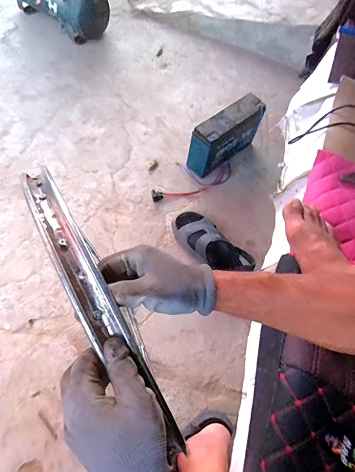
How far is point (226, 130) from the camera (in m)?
0.97
